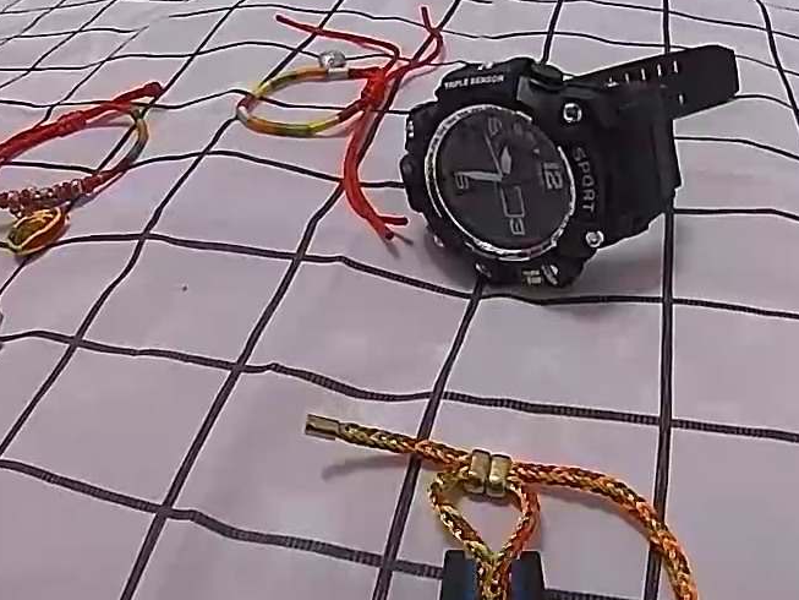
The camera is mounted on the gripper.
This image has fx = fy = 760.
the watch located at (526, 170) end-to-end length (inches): 2.6
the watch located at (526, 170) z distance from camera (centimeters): 16.5
